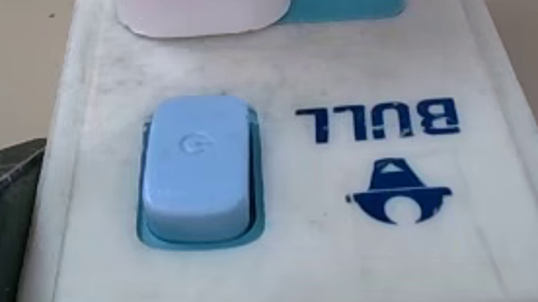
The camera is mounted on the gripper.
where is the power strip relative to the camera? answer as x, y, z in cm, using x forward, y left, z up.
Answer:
(7.9, -0.7, -1.1)
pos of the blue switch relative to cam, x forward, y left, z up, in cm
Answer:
(7.7, 0.3, -0.7)
